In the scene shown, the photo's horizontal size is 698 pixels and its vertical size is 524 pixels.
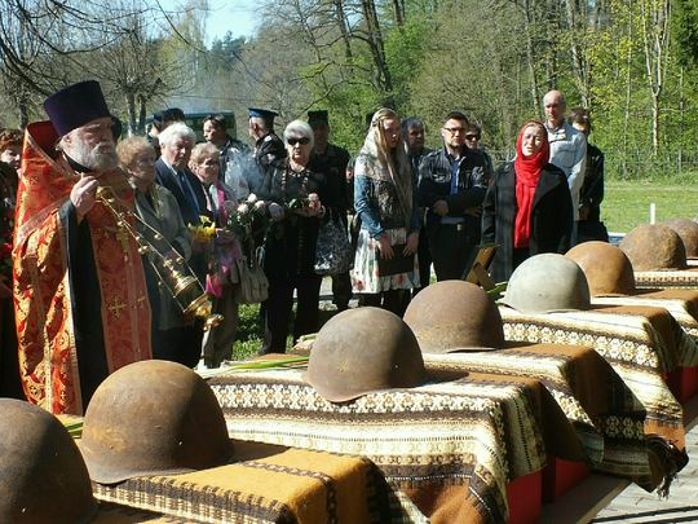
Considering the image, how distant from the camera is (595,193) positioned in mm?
10098

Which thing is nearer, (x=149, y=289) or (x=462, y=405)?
(x=462, y=405)

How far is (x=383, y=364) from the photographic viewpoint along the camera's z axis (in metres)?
2.98

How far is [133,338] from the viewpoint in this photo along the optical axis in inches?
191

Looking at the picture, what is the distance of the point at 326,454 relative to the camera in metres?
2.40

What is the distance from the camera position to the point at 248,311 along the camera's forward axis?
10.7 m

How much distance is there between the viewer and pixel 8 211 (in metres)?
5.81

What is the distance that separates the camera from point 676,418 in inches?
159

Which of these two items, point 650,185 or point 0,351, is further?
point 650,185

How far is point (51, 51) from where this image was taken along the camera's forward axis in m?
11.3

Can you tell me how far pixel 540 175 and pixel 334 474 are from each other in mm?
5640

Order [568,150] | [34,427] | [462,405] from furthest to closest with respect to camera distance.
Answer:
[568,150], [462,405], [34,427]

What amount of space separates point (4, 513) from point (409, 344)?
1.44m

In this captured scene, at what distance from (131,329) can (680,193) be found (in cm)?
2884

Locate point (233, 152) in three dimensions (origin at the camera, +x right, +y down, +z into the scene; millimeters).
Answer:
(-1033, -981, 8847)

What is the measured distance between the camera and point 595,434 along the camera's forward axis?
11.1ft

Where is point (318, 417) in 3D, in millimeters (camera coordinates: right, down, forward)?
(-93, 474, 3034)

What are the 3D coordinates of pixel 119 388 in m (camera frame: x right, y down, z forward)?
(-0.55, 0.30, 2.36)

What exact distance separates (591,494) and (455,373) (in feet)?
2.60

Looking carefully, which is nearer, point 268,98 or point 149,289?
point 149,289

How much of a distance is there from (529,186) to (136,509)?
228 inches

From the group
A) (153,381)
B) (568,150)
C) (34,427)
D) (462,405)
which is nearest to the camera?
(34,427)

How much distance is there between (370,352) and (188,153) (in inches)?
154
